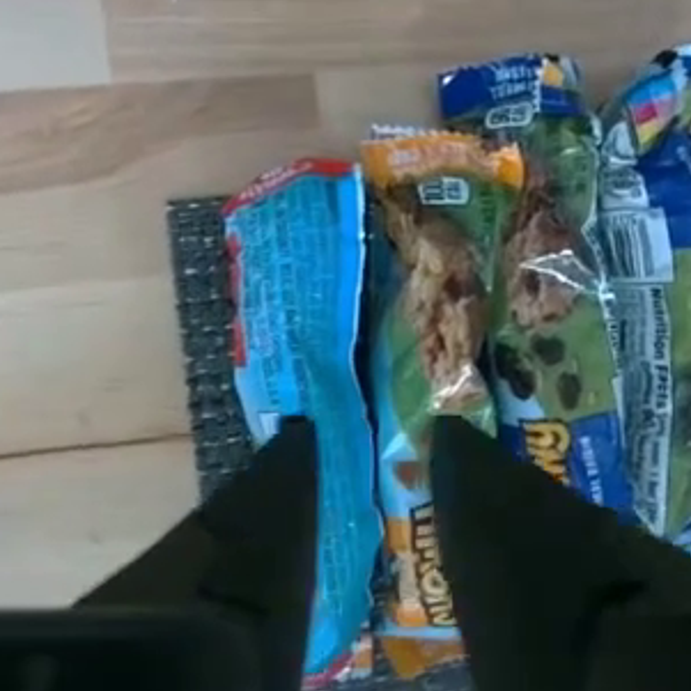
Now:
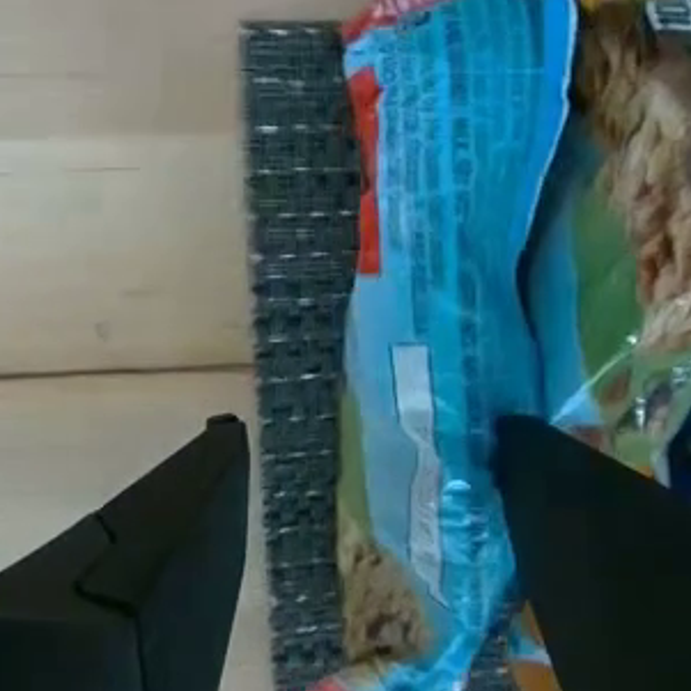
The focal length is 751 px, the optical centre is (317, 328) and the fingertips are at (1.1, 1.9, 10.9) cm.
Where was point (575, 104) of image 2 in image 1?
[378, 249]
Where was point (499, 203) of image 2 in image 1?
[322, 315]
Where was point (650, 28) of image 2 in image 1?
[419, 202]
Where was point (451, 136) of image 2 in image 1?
[280, 275]
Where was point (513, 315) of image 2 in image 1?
[347, 388]
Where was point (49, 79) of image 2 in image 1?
[37, 248]
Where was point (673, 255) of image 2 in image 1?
[445, 346]
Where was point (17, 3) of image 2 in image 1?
[14, 200]
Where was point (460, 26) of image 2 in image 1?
[284, 204]
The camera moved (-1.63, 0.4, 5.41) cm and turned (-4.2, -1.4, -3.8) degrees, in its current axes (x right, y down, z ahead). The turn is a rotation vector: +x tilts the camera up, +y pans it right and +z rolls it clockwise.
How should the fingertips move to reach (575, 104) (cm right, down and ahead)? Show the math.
Same point in image 1: (378, 249)
Lens distortion: small
Without the rotation = (378, 249) rotated by (4.2, 1.4, 3.8) degrees = (404, 197)
Disparity in x = 404 - 575 = -171 px
Pixels from centre = 404 - 317 = 87 px
Depth = (focal length * move right - pixels from centre * move ahead) / disparity = (751 * (-1.63) - 87 * 5.41) / (-171) = (-1224.13 - 470.67) / (-171) = -1694.8 / (-171) = 9.9 cm
Right of the camera = (x - centre x) * depth / focal length = (575 - 317) * 9.9 / 751 = 3.4 cm
Down from the camera = (y - centre y) * depth / focal length = (104 - 328) * 9.9 / 751 = -3.0 cm
From the fingertips = (right, down, depth) - fingertips = (3.4, -3.0, 9.9) - (1.1, 1.9, 10.9) = (2.3, -4.9, -1.0) cm
Is that point where the fingertips would close? no
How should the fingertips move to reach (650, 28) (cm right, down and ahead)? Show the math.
Same point in image 1: (419, 202)
Lens distortion: small
Without the rotation = (419, 202) rotated by (4.2, 1.4, 3.8) degrees = (450, 152)
Disparity in x = 450 - 650 = -200 px
Pixels from centre = 450 - 317 = 133 px
Depth = (focal length * move right - pixels from centre * move ahead) / disparity = (751 * (-1.63) - 133 * 5.41) / (-200) = (-1224.13 - 719.53) / (-200) = -1943.66 / (-200) = 9.7 cm
Right of the camera = (x - centre x) * depth / focal length = (650 - 317) * 9.7 / 751 = 4.3 cm
Down from the camera = (y - centre y) * depth / focal length = (28 - 328) * 9.7 / 751 = -3.9 cm
From the fingertips = (right, down, depth) - fingertips = (4.3, -3.9, 9.7) - (1.1, 1.9, 10.9) = (3.2, -5.8, -1.2) cm
Is that point where the fingertips would close? no
